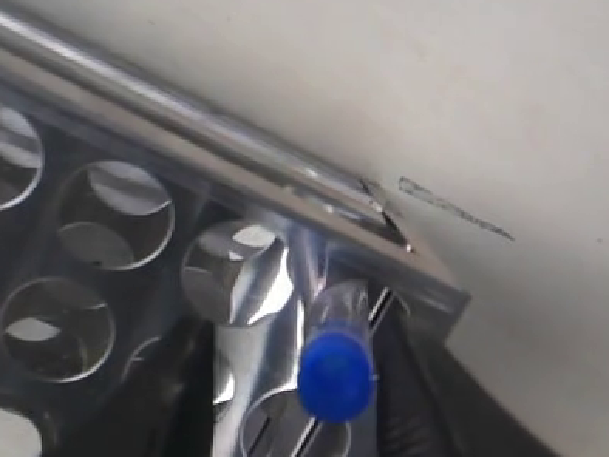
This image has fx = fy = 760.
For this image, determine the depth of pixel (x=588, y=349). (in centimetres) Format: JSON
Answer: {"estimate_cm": 25.8}
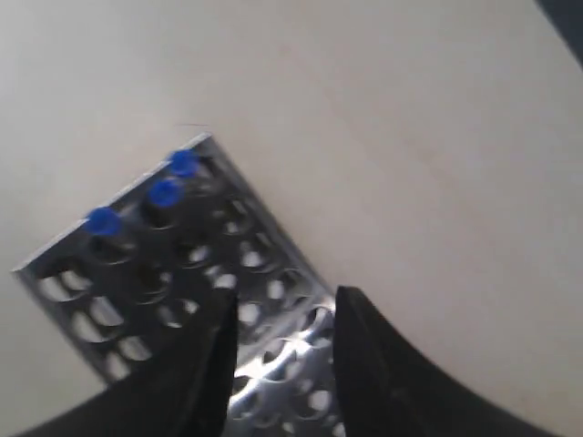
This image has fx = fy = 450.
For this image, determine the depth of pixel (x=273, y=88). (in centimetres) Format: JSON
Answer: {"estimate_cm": 33.3}
